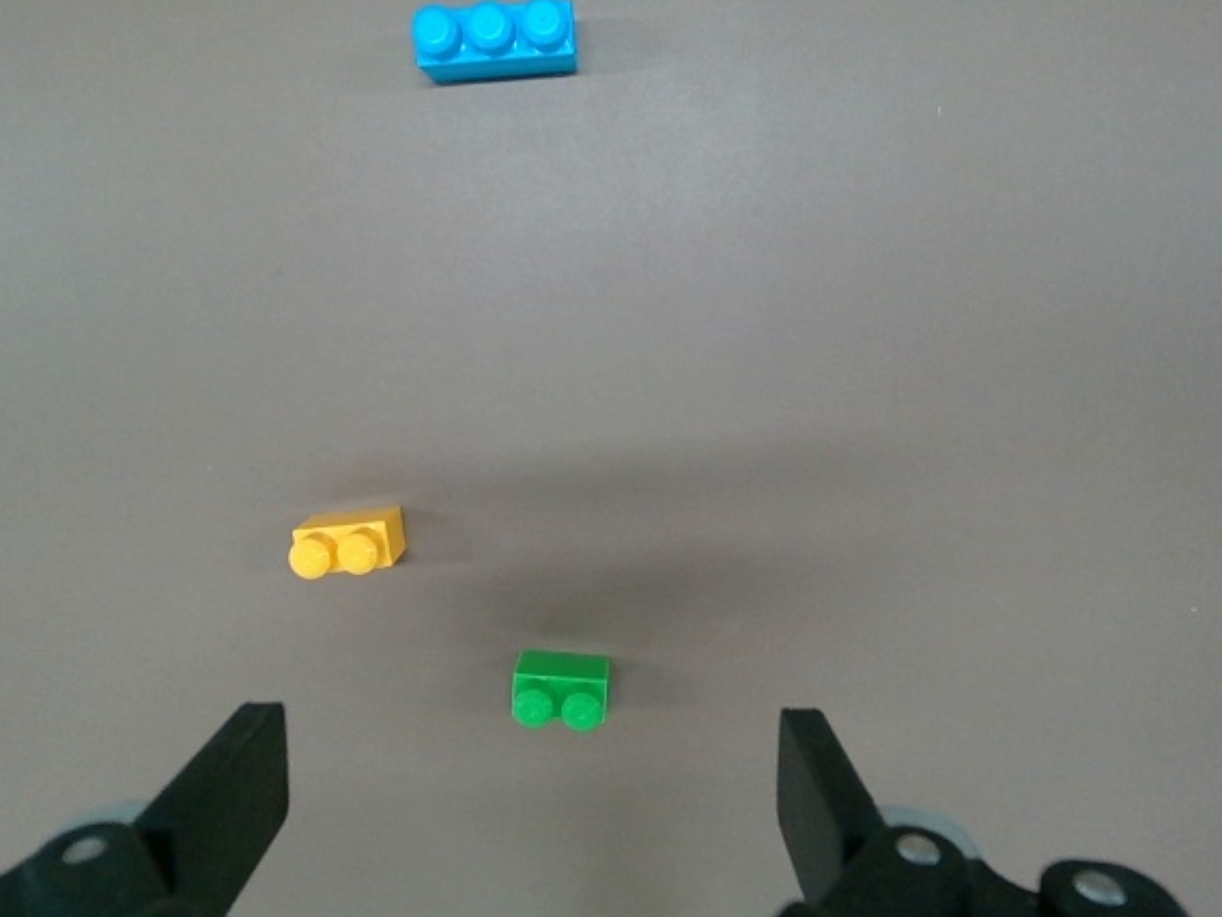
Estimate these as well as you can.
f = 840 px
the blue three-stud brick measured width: 43 millimetres.
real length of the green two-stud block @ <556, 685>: 62 millimetres.
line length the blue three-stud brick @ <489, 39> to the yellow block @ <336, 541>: 319 millimetres.
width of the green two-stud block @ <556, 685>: 43 millimetres.
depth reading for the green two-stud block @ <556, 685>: 545 millimetres.
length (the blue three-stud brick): 91 millimetres.
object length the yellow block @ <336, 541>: 70 millimetres.
